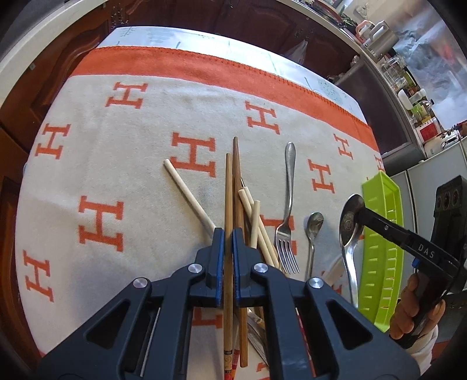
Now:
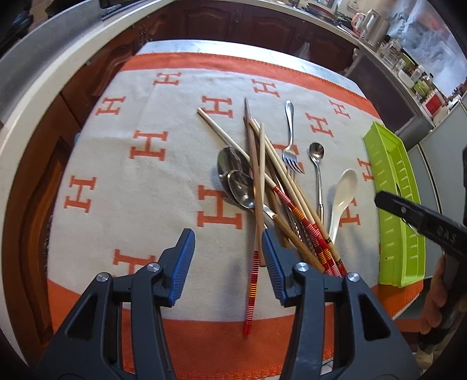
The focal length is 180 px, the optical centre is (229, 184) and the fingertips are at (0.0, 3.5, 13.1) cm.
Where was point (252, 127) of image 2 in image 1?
[243, 202]
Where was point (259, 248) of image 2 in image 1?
[241, 347]
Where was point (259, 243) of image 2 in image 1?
[241, 344]
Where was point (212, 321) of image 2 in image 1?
out of view
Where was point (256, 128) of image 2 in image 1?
[247, 206]
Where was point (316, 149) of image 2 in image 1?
[315, 222]
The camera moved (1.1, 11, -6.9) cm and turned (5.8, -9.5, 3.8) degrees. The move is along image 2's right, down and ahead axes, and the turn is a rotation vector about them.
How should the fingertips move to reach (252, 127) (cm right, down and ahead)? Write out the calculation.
In image 1: (243, 202)
Lens distortion: small
With the camera's turn undone = (243, 202) rotated by (-5.8, 9.5, -3.8) degrees = (276, 219)
Parallax in y = 219 - 127 = 92 px
Pixels from centre = 219 - 184 = 35 px
Depth = (focal length * move down - pixels from centre * move ahead) / parallax = (180 * 11 - 35 * (-6.9)) / 92 = (1980 - (-241.5)) / 92 = 2221.5 / 92 = 24.1 cm
Right of the camera ≈ 3.3 cm
Down from the camera ≈ -8.0 cm
From the fingertips = (right, down, depth) - fingertips = (3.3, -8.0, 24.1) - (0.0, 3.5, 13.1) = (3.3, -11.5, 11.0) cm
Is that point where the fingertips would close? no
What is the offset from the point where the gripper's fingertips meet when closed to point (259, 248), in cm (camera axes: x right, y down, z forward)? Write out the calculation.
In image 1: (241, 347)
Lens distortion: too large to triangulate
Depth by eye ≈ 17.3 cm
Right of the camera ≈ 3.1 cm
Down from the camera ≈ 6.5 cm
From the fingertips = (right, down, depth) - fingertips = (3.1, 6.5, 17.3) - (0.0, 3.5, 13.1) = (3.1, 3.0, 4.2) cm
Is that point where the fingertips would close? no
